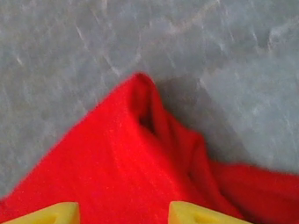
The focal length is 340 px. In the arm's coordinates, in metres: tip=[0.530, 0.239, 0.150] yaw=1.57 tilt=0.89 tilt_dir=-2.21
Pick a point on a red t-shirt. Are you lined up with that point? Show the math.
Red t-shirt: at (103, 162)
Spot straight below the gripper: (288, 159)
Offset right in the picture ≈ -0.115 m
Offset up in the picture ≈ -0.013 m
Picture right, in the arm's axes = (cos(yaw), sin(yaw)) = (cos(1.57), sin(1.57)) = (0.001, 1.000)
Picture up, in the arm's axes = (-sin(yaw), cos(yaw)) = (-1.000, 0.001)
Move = offset right × picture right + offset up × picture up = -0.115 × (0.001, 1.000) + (-0.013) × (-1.000, 0.001) = (0.013, -0.115) m
Target = tip + move = (0.530, 0.239) + (0.013, -0.115) = (0.543, 0.124) m
Length of the move = √(0.013² + (-0.115)²) = 0.116 m
Lined up (within 0.02 m)? 0.116 ≥ 0.02, so no
